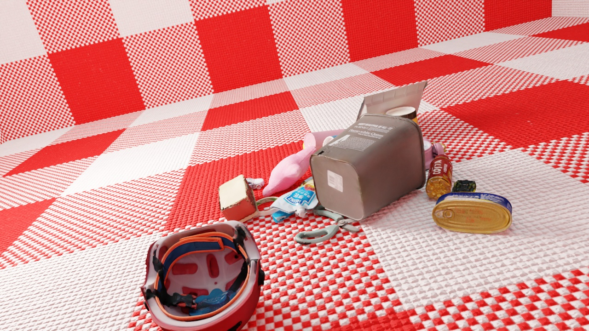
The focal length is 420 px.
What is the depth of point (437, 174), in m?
1.028
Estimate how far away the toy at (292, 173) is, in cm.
123.5
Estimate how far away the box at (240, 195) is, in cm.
114.5
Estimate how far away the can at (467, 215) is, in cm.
85.8
